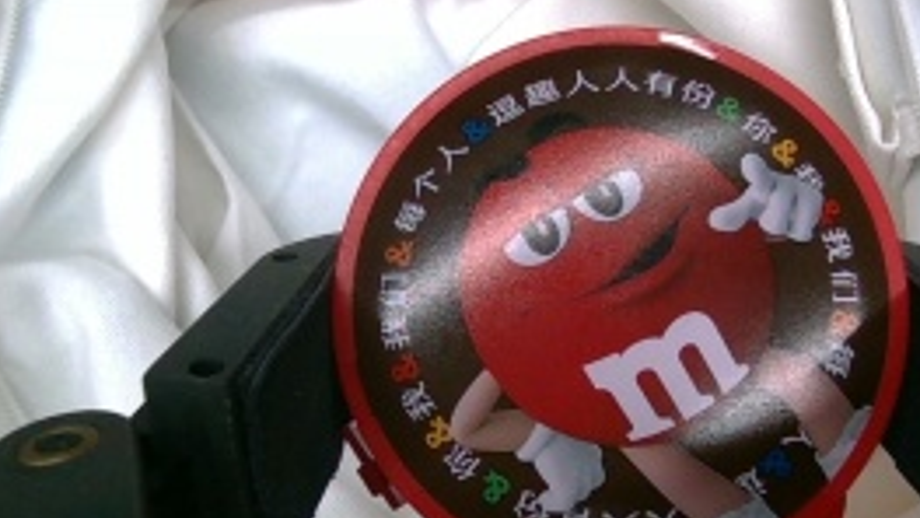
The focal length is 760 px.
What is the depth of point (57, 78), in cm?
17.1
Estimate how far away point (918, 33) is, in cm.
15.7
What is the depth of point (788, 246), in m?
0.08
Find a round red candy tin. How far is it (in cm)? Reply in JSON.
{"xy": [617, 299], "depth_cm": 7.7}
